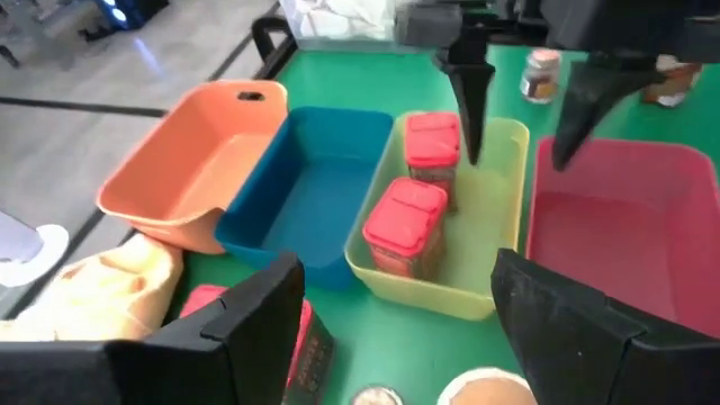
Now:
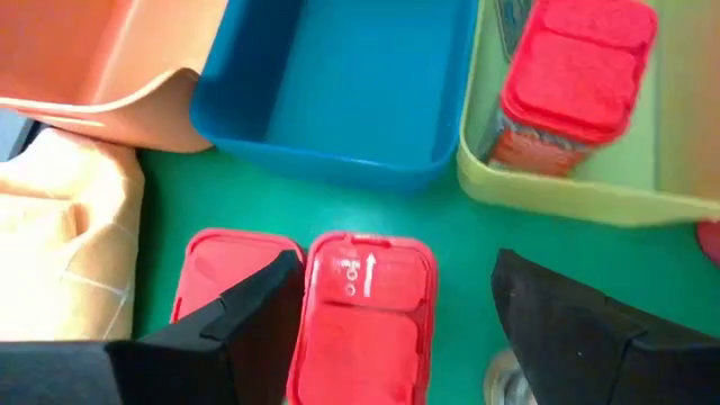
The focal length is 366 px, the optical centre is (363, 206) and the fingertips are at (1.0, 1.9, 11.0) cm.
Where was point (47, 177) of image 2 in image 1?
[131, 259]
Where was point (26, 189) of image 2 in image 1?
[118, 265]
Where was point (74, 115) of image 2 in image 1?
[155, 226]
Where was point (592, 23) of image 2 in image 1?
[413, 197]
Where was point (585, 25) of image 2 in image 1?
[409, 198]
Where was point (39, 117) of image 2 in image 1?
[137, 226]
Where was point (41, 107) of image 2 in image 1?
[139, 220]
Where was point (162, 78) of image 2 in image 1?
[205, 212]
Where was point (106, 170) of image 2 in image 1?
[163, 259]
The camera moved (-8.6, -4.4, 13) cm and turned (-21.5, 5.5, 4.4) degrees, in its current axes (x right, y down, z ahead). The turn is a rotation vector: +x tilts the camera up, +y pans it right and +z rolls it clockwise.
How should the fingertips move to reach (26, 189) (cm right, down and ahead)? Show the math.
Same point in image 1: (118, 265)
Lens distortion: small
With the camera's turn undone = (118, 265) rotated by (21.5, -5.5, -4.4) degrees = (64, 147)
Parallax in y = 147 − 189 = -42 px
Pixels from centre = 147 − 206 = -59 px
Depth = (focal length × move down − pixels from centre × move ahead) ÷ parallax = (366 × (-4.4) − (-59) × 13) ÷ (-42) = (-1610.4 − (-767)) ÷ (-42) = -843.4 ÷ (-42) = 20.1 cm
Right of the camera ≈ -18.8 cm
Down from the camera ≈ -0.9 cm
Offset = (right, down, depth) − fingertips = (-18.8, -0.9, 20.1) − (1.0, 1.9, 11.0) = (-19.8, -2.8, 9.1) cm
Between the fingers? no
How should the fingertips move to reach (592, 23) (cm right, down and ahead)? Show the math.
Same point in image 1: (413, 197)
Lens distortion: small
With the camera's turn undone = (413, 197) rotated by (21.5, -5.5, -4.4) degrees = (373, 49)
Parallax in x = 373 − 592 = -219 px
Pixels from centre = 373 − 363 = 10 px
Depth = (focal length × move right − pixels from centre × move ahead) ÷ parallax = (366 × (-8.6) − 10 × 13) ÷ (-219) = (-3147.6 − 130) ÷ (-219) = -3277.6 ÷ (-219) = 15.0 cm
Right of the camera ≈ 9.5 cm
Down from the camera ≈ -7.6 cm
Offset = (right, down, depth) − fingertips = (9.5, -7.6, 15.0) − (1.0, 1.9, 11.0) = (8.5, -9.5, 4.0) cm
Between the fingers? no
